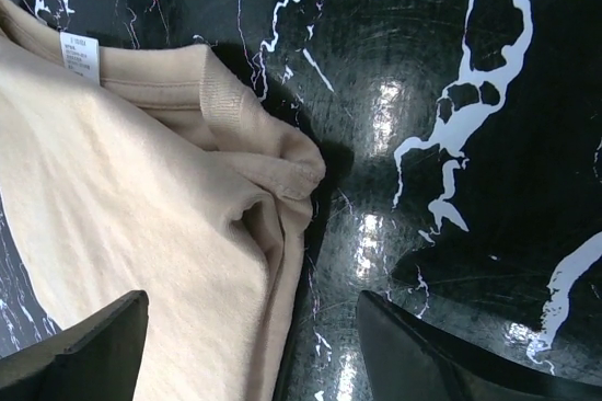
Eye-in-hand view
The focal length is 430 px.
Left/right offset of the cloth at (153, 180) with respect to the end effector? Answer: left: 3.9 centimeters
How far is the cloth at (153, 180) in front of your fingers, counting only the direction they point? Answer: 4.8 centimeters
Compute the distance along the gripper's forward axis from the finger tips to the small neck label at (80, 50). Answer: 12.5 centimeters
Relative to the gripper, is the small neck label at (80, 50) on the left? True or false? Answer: true
